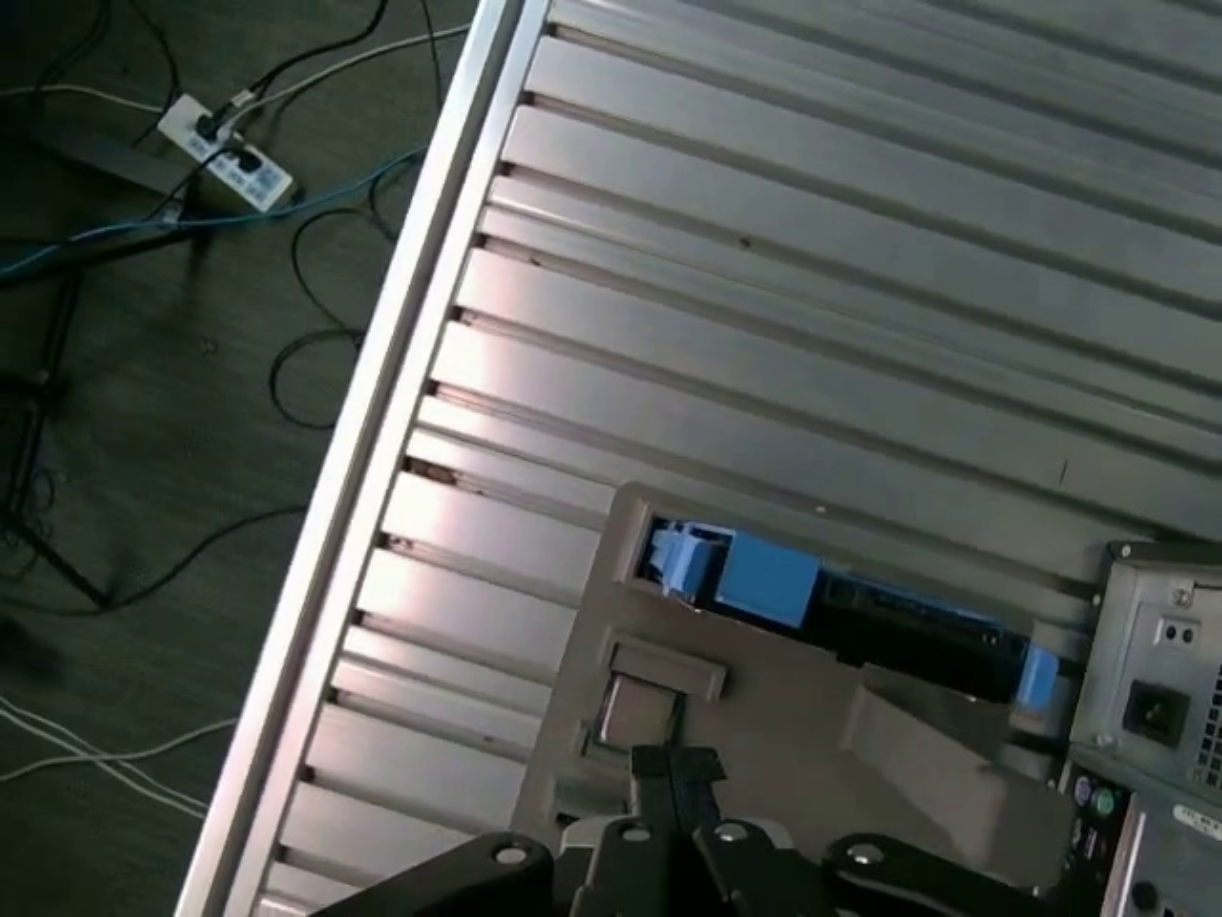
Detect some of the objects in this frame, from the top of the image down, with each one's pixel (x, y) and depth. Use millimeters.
black cable: [69, 58], 1190 mm
white power strip: [264, 188], 1172 mm

